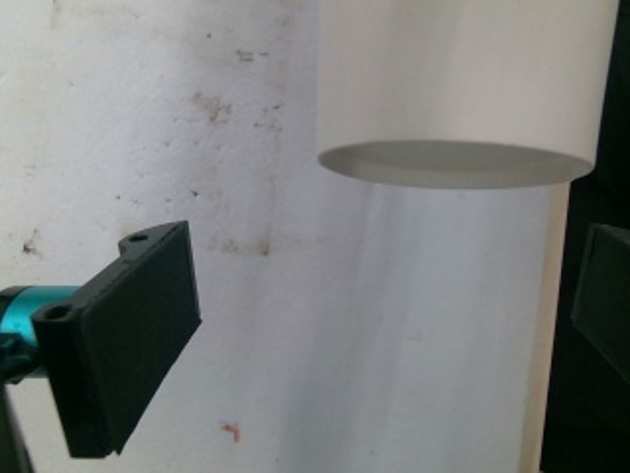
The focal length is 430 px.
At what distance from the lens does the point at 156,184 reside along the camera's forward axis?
220 mm

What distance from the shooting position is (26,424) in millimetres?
223

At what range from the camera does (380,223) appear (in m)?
0.214

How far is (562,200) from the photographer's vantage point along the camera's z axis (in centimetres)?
21.1

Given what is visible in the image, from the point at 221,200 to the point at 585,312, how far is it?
169mm

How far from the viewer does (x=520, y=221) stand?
0.688 ft

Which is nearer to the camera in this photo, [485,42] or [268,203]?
[485,42]

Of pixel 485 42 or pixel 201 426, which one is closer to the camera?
pixel 485 42

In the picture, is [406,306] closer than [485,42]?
No

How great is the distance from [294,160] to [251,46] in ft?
0.204

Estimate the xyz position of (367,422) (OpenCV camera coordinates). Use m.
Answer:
(0.026, 0.094, 0.213)

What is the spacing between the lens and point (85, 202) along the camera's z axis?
22.2cm

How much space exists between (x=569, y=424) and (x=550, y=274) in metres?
0.195

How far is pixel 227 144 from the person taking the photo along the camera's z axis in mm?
218

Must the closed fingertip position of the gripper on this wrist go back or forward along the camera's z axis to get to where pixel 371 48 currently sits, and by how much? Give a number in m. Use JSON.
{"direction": "back", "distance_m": 0.027}

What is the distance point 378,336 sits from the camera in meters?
0.213

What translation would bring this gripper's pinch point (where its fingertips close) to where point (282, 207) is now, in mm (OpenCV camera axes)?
(-34, -22, 104)

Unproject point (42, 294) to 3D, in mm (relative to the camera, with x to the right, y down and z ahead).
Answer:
(-49, 11, 81)

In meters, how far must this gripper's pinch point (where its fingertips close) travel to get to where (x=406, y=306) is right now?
0.108

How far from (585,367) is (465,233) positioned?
0.663 ft

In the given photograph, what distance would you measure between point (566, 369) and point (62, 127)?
37.4 centimetres

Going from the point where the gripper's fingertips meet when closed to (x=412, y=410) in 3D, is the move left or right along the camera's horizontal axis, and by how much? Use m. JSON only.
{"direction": "right", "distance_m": 0.031}

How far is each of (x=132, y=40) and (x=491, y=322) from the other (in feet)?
0.756

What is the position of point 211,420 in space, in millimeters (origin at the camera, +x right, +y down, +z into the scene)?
(-51, 92, 218)

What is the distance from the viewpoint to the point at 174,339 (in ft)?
0.301
